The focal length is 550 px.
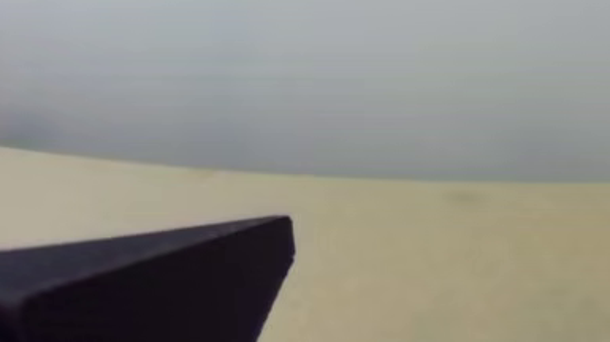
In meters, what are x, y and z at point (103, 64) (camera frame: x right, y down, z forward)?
(-0.330, -0.155, 0.822)

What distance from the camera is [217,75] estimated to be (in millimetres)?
750

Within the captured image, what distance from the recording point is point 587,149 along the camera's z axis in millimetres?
602

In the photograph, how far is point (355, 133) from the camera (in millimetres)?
704

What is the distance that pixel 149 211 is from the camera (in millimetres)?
541

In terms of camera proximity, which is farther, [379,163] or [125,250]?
[379,163]

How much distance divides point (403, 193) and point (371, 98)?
0.609 ft

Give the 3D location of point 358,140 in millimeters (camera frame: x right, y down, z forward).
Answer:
(70, -40, 705)

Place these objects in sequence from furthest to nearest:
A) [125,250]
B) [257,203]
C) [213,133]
[213,133] → [257,203] → [125,250]

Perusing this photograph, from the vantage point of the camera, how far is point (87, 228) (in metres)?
0.500

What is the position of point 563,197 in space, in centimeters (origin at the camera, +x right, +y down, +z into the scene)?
(24.2, 2.9, 47.7)

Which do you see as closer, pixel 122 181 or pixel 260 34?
pixel 122 181

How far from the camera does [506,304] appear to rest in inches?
13.15

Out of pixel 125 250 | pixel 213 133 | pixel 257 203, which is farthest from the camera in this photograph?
pixel 213 133

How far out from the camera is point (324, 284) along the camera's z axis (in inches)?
15.45

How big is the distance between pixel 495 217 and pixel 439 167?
0.226 meters

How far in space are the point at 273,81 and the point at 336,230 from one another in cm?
31.0

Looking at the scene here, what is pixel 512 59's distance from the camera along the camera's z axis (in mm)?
600

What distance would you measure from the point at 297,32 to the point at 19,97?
59.4cm

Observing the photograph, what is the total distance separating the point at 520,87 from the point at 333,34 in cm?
24.2

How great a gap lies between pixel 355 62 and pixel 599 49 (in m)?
0.301

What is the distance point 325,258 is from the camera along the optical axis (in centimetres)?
42.6

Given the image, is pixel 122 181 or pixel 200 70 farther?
pixel 200 70
